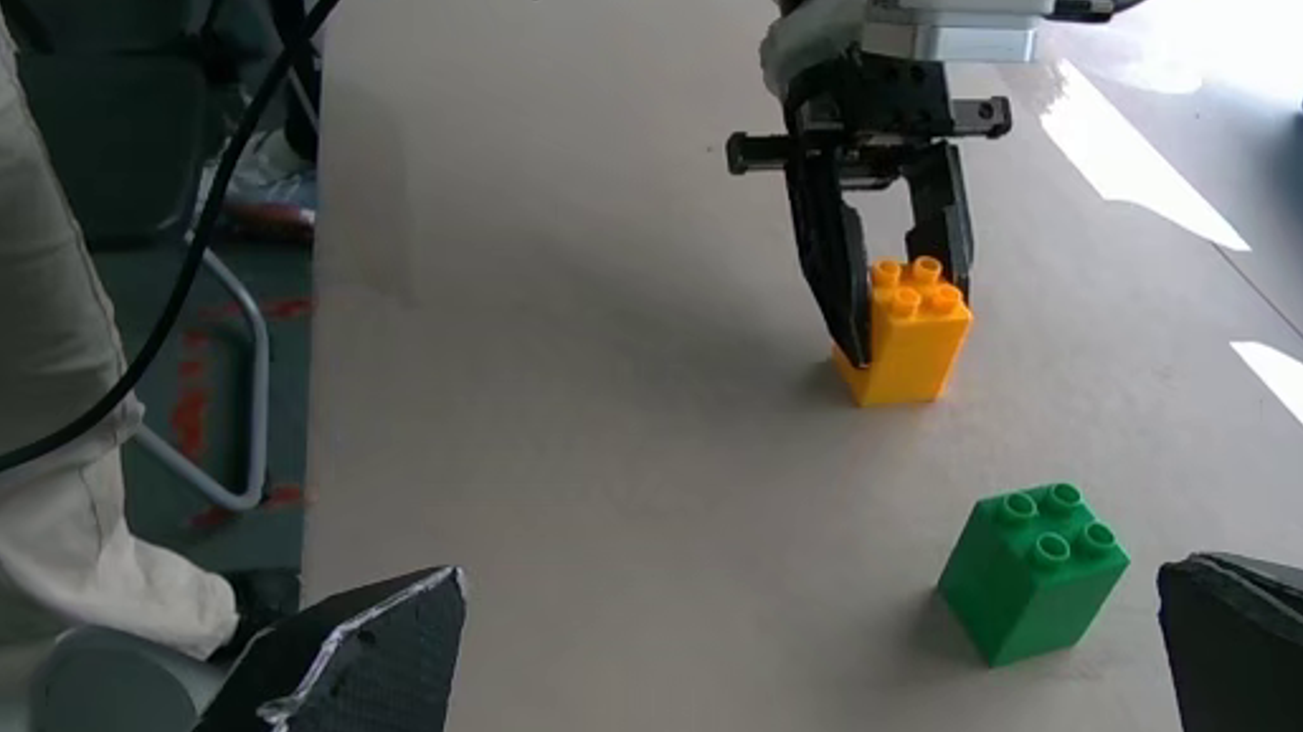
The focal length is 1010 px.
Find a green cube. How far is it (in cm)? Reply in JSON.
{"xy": [1030, 571], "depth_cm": 24.2}
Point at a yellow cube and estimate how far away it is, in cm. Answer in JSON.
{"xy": [906, 330], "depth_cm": 30.6}
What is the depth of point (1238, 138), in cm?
51.3
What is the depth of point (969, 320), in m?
0.311
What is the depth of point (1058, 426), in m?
0.333
